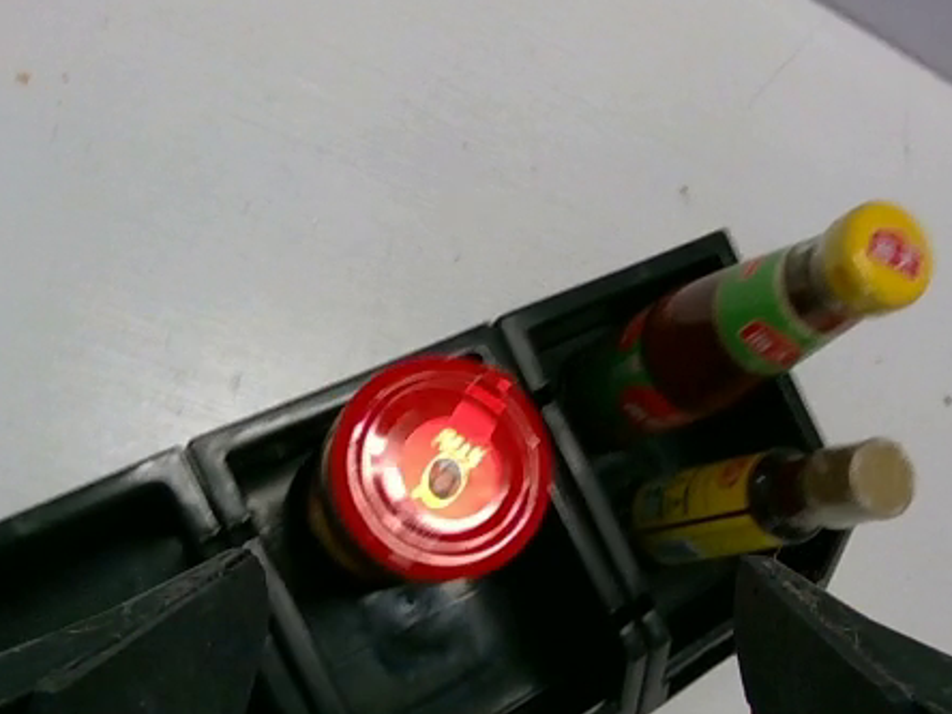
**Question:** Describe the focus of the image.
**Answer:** slightly blurry and soft

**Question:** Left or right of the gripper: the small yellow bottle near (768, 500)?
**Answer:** right

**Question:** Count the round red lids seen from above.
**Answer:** There is one round red lid.

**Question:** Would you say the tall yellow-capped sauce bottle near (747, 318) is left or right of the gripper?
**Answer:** right

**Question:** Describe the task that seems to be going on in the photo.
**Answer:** sorting bottles and jars into bins

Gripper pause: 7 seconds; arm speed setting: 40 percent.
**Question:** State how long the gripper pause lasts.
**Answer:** 7 seconds

